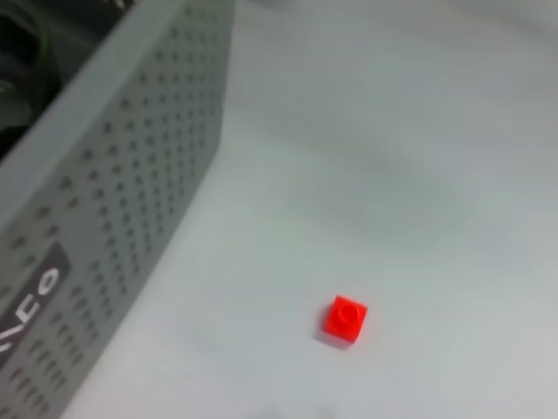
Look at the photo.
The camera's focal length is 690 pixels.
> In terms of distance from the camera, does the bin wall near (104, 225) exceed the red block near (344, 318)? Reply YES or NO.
NO
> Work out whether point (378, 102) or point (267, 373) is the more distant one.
point (378, 102)
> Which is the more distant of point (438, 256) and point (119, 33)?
point (438, 256)
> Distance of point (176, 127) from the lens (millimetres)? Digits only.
253
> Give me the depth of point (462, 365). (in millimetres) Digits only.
309
